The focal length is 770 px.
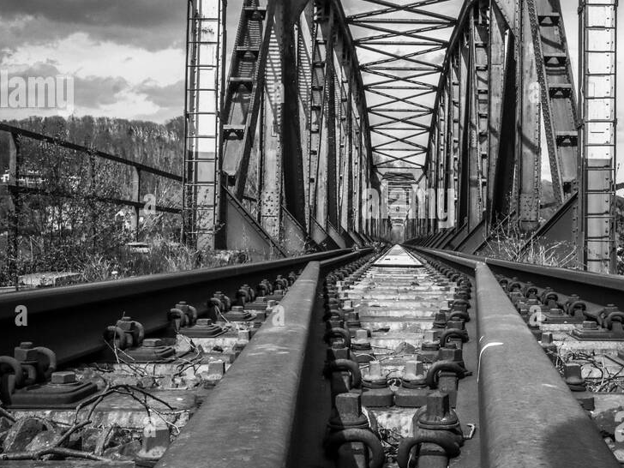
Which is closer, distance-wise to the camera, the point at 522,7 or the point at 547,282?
the point at 547,282

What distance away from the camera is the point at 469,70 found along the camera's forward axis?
23789 mm

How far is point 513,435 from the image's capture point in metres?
1.25

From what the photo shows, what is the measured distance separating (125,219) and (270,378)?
26.3 ft

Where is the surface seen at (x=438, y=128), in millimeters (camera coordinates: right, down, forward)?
(7049, -5904, 42697)

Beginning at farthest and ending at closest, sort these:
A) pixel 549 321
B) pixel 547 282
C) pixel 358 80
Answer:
pixel 358 80 → pixel 547 282 → pixel 549 321

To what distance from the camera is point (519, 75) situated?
44.8ft

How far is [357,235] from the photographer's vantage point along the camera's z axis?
36769 millimetres

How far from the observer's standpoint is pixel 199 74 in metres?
11.8

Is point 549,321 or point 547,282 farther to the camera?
point 547,282

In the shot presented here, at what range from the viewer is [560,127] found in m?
11.3

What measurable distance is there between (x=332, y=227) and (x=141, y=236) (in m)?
14.8

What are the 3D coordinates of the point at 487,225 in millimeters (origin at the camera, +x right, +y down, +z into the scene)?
(3840, -199, 16656)

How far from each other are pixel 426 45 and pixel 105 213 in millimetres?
23911

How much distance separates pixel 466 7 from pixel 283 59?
37.2 ft

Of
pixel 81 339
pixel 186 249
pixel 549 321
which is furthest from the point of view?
pixel 186 249

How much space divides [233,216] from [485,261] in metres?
3.95

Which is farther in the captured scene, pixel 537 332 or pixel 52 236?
pixel 52 236

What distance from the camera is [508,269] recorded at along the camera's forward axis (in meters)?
8.77

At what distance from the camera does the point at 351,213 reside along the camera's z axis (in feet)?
119

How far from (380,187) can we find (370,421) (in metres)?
66.7

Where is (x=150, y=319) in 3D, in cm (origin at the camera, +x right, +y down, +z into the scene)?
(-88, 47, 439)

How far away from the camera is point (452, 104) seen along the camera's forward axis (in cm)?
3160
